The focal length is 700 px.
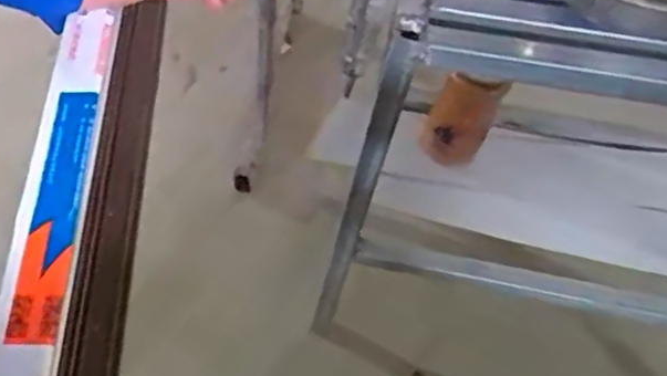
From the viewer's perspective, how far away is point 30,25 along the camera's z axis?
4.972 feet

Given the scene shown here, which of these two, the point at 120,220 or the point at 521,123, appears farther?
the point at 521,123

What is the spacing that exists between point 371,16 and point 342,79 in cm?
15.4

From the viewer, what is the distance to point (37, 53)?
153.9cm

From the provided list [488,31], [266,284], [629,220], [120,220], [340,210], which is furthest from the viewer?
[266,284]

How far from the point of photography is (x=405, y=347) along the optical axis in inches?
47.79

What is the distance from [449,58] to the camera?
0.690m

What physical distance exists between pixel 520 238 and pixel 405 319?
219mm

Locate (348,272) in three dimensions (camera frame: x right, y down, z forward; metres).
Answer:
(0.022, 0.132, 1.103)

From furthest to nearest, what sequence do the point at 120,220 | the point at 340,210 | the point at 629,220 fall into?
the point at 340,210 > the point at 629,220 > the point at 120,220

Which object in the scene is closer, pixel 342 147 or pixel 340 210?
pixel 342 147

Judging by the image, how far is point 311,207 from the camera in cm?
143.2

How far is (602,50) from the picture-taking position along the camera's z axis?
70.2cm

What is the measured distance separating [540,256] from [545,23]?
1.489 ft

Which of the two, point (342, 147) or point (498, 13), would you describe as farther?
point (342, 147)

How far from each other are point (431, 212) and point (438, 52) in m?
0.453

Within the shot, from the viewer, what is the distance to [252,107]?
1.511 metres

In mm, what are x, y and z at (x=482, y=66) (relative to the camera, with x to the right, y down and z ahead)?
(142, -116, 692)

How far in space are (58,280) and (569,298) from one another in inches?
32.36

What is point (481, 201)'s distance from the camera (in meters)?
1.116

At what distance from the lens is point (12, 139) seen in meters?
1.523

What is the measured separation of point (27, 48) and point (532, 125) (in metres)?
1.094

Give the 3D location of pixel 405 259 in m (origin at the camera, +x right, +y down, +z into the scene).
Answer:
(0.100, 0.101, 1.016)
